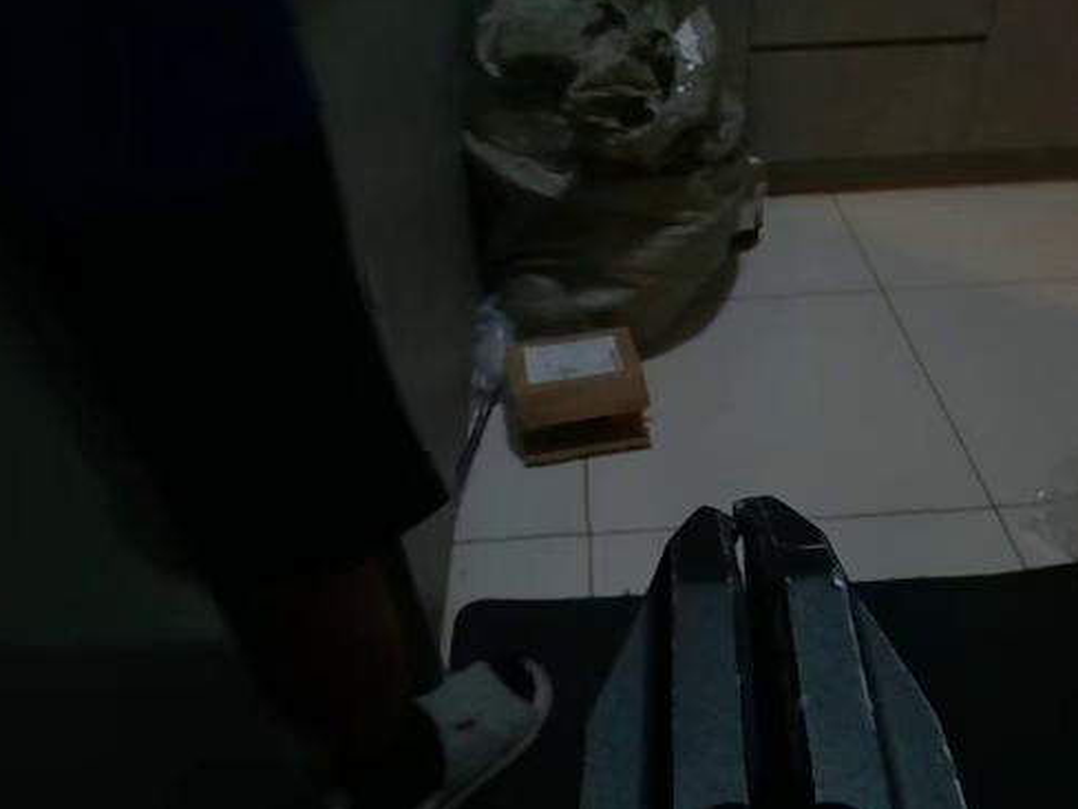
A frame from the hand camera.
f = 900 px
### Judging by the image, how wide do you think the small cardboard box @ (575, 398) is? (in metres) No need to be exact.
Somewhere near 0.20 m.

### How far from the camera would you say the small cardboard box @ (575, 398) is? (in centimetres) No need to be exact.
The small cardboard box @ (575, 398) sits about 132 cm away.

